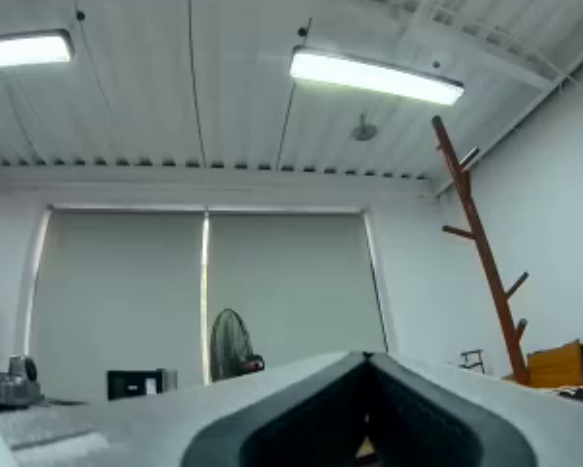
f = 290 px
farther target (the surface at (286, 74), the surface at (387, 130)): the surface at (387, 130)
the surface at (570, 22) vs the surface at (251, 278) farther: the surface at (251, 278)
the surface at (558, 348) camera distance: 5 ft
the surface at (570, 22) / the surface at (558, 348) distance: 9 ft
